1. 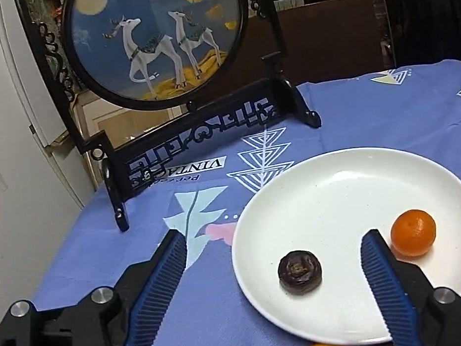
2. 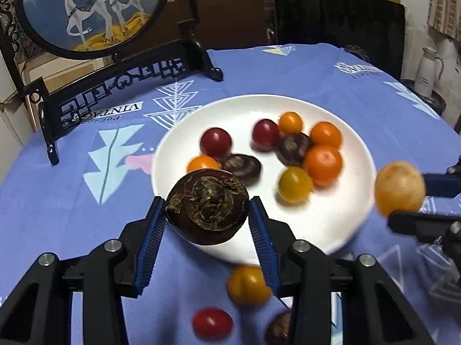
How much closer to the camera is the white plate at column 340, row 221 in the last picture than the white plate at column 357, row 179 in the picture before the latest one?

19 centimetres

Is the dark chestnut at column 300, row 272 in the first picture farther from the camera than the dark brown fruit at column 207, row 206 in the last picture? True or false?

true

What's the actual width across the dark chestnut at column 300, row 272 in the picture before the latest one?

around 4 centimetres

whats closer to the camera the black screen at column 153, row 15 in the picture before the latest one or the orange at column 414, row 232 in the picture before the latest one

the orange

